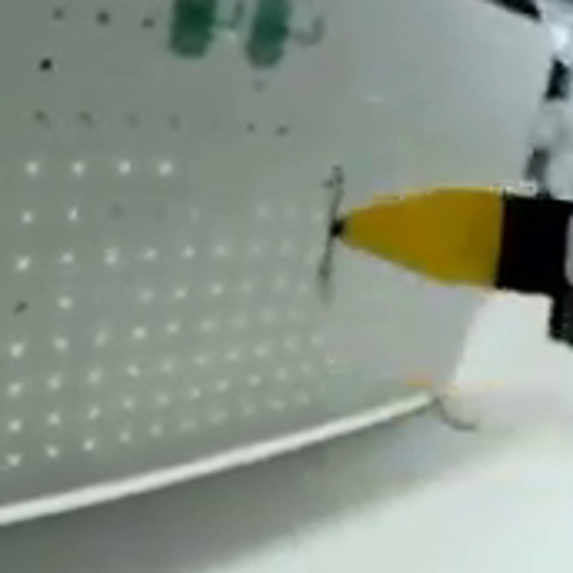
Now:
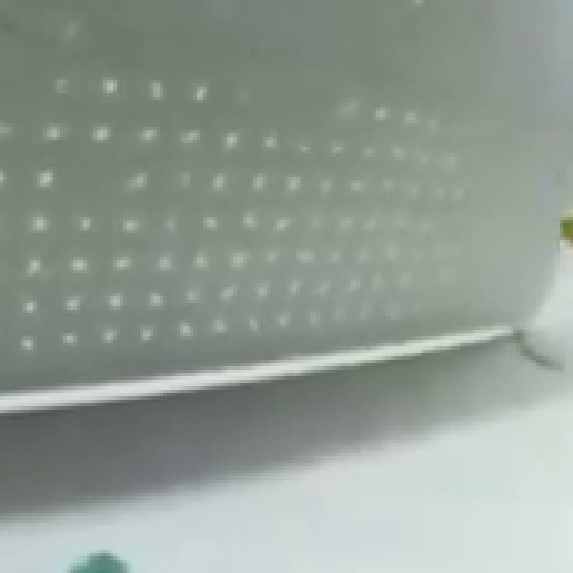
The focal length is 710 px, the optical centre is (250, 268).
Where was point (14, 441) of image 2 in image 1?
out of view
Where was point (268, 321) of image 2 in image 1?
[173, 424]
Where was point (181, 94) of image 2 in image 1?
[66, 213]
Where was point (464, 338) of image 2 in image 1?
[381, 413]
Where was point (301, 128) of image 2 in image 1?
[184, 233]
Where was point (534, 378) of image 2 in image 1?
[458, 445]
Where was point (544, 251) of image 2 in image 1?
[458, 311]
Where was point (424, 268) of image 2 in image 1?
[332, 351]
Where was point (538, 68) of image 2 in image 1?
[428, 137]
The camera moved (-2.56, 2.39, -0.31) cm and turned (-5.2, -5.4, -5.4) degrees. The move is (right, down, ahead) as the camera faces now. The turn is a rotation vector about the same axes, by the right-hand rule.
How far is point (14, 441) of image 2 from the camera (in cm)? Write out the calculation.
In image 1: out of view, so can't triangulate
Estimated depth ≈ 39.5 cm
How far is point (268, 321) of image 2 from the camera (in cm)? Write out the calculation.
In image 1: (173, 424)
Lens distortion: small
Without the rotation = (173, 424) rotated by (5.2, 5.4, 5.4) degrees = (230, 352)
Disparity in x = 230 - 268 = -38 px
Pixels from centre = 230 - 250 = -20 px
Depth = (focal length * move right - pixels from centre * move ahead) / disparity = (710 * (-2.56) - (-20) * (-0.31)) / (-38) = (-1817.6 - 6.2) / (-38) = -1823.8 / (-38) = 48.0 cm
